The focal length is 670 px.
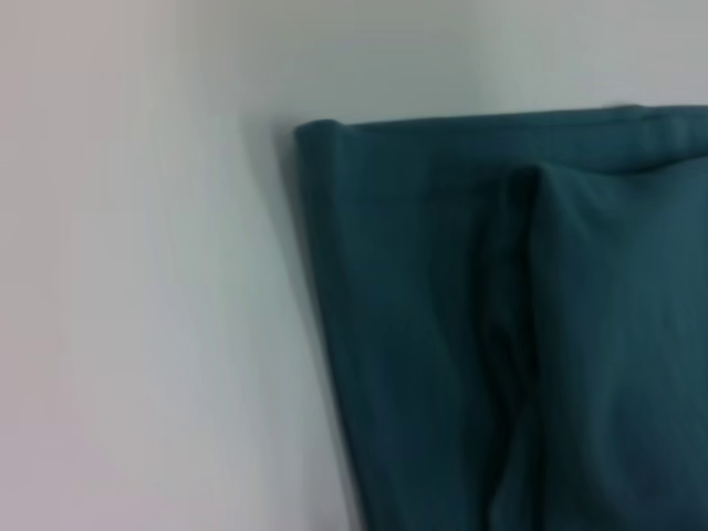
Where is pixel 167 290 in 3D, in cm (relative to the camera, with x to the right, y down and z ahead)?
(-4.5, 0.5, 17.0)

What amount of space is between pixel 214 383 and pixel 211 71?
0.279 feet

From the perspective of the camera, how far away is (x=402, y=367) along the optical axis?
0.199 m

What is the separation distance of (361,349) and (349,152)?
2.28 inches

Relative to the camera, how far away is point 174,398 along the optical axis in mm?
167

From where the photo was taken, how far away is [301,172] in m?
0.192

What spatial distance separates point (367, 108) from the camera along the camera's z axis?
8.37 inches

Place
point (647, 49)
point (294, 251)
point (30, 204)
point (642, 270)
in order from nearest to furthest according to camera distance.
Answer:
point (30, 204), point (294, 251), point (642, 270), point (647, 49)

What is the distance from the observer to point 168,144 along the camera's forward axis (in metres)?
0.177

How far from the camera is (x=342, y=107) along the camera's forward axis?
0.208 m

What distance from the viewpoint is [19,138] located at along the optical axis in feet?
0.518

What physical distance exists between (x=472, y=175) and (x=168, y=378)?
4.72 inches

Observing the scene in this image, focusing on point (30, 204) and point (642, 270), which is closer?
point (30, 204)

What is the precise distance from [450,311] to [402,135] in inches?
2.28

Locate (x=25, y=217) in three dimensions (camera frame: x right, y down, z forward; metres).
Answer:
(-0.073, -0.012, 0.156)

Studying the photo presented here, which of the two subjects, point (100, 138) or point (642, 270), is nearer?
point (100, 138)

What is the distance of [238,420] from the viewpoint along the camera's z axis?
0.573ft

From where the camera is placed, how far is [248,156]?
0.618 ft

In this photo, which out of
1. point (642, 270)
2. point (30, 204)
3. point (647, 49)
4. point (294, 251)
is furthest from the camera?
point (647, 49)

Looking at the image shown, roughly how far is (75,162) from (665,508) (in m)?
0.203

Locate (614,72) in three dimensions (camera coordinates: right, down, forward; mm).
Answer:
(111, -82, 282)

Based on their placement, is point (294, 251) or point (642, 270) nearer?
point (294, 251)
